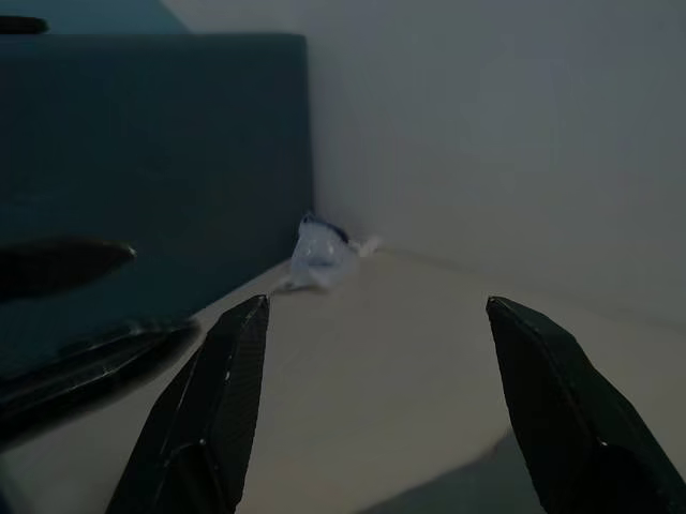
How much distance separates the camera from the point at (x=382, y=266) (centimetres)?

about 94 cm

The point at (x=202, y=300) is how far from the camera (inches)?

about 34 in

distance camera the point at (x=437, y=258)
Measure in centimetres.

about 94 cm

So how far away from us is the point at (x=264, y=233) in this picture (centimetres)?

about 95 cm

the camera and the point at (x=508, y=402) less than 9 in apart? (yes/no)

yes

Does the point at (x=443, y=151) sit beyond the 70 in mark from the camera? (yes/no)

no

